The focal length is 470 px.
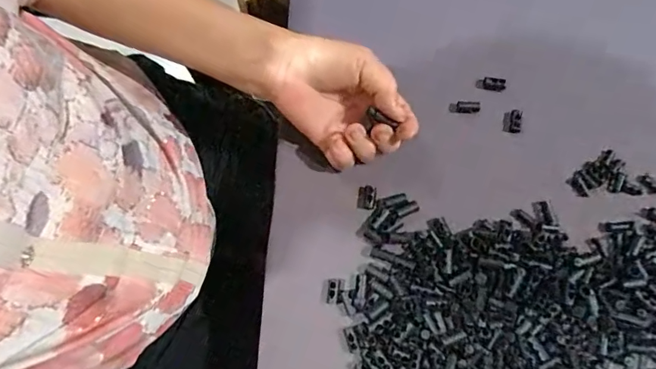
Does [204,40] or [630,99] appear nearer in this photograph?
[204,40]

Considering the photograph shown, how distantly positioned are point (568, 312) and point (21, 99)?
1.233 feet

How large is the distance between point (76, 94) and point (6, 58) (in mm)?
82

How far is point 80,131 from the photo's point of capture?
320 mm

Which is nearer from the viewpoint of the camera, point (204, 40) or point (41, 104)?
point (41, 104)

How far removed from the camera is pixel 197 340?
453mm

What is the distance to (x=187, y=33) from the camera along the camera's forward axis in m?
0.346

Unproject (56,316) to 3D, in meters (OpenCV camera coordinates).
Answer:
(-0.162, 0.078, 0.282)

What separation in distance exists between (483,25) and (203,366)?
1.648ft

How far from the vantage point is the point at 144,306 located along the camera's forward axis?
1.174 ft

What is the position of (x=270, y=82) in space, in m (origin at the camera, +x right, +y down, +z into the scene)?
(-0.042, -0.074, 0.345)

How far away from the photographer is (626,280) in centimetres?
35.1

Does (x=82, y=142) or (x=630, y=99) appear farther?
(x=630, y=99)

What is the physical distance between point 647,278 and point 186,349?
0.395 metres

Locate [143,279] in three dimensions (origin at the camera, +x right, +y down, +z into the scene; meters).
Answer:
(-0.142, 0.073, 0.365)

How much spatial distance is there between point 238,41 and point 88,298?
0.202 m

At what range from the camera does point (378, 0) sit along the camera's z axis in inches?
24.56

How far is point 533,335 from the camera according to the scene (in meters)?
0.339

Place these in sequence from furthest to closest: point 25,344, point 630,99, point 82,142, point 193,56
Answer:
point 630,99 > point 193,56 > point 82,142 > point 25,344

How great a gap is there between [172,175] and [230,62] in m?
0.108

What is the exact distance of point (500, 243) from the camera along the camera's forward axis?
359 millimetres

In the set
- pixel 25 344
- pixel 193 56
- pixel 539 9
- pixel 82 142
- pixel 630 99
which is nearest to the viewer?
pixel 25 344

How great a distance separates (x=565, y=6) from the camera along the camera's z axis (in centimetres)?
51.6
